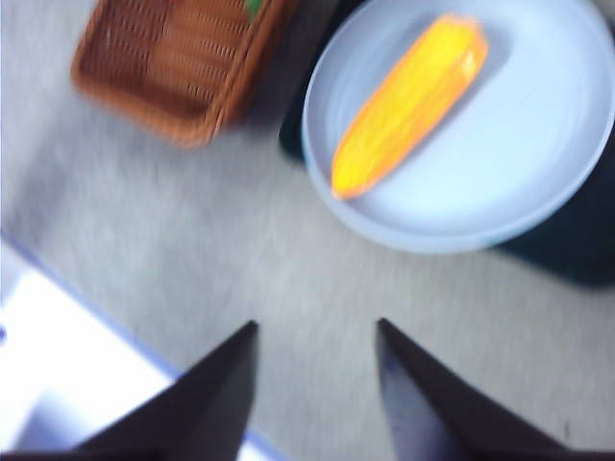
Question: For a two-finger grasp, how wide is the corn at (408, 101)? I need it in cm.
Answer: Close to 4.6 centimetres.

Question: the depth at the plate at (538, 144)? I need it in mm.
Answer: Roughly 280 millimetres.

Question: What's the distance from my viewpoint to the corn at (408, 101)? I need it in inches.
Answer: It's about 10.8 inches away.

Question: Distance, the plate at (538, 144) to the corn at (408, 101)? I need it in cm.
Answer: approx 8.9 centimetres

